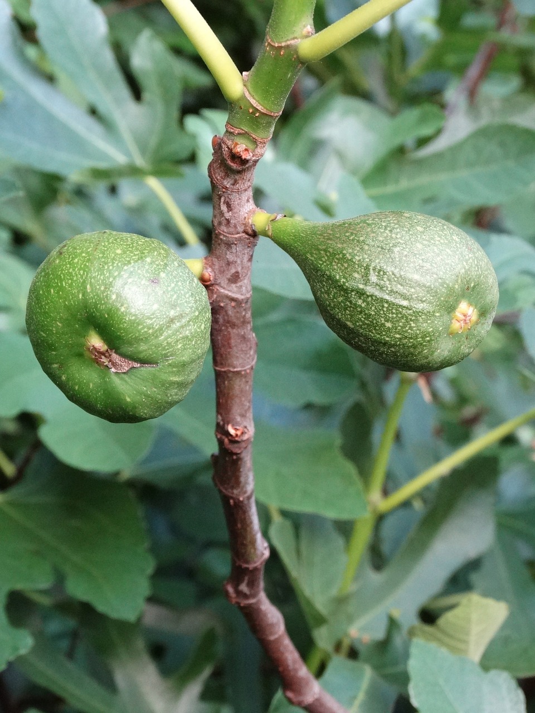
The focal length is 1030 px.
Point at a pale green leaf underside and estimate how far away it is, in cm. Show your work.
Pixel: (465, 626)
Opposite edges: (414, 637), (508, 611)
Size in pixels = sqrt((508 - 414)**2 + (637 - 611)**2) = 98 px
True size ~ 3.0 cm
Depth = focal length * true size / size in pixels = 1030 * 3.0 / 98 = 31.5 cm
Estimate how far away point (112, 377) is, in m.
0.24
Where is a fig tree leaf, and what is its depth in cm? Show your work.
Pixel: (422, 556)
Opposite edges: (328, 646), (496, 469)
Size in pixels = sqrt((496 - 328)**2 + (646 - 469)**2) = 244 px
True size ~ 8.7 cm
Depth = focal length * true size / size in pixels = 1030 * 8.7 / 244 = 36.7 cm
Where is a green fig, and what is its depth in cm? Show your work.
Pixel: (394, 284)
Opposite edges: (253, 221), (489, 325)
Size in pixels = sqrt((489 - 253)**2 + (325 - 221)**2) = 258 px
True size ~ 5.9 cm
Depth = focal length * true size / size in pixels = 1030 * 5.9 / 258 = 23.6 cm
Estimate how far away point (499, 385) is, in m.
0.50
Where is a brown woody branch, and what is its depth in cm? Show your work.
Pixel: (239, 413)
Opposite edges: (214, 139), (295, 704)
Size in pixels = sqrt((295 - 214)**2 + (704 - 139)**2) = 571 px
True size ~ 14.1 cm
Depth = focal length * true size / size in pixels = 1030 * 14.1 / 571 = 25.4 cm
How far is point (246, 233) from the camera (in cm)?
24.7
